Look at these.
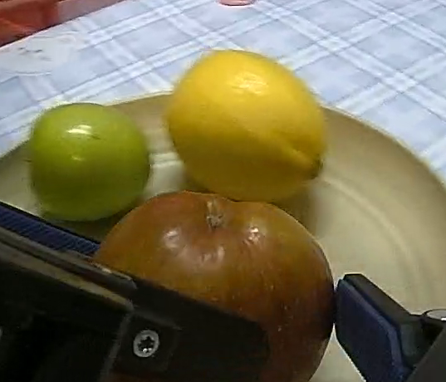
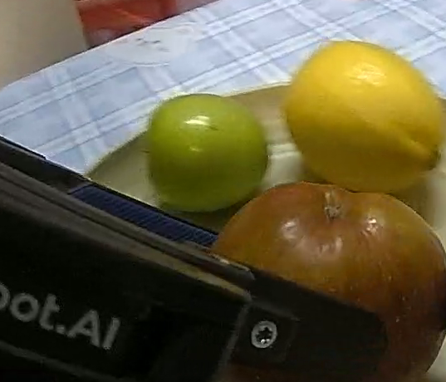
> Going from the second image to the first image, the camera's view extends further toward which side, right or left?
Right.
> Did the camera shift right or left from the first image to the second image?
Left.
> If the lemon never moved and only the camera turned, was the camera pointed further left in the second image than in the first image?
Yes.
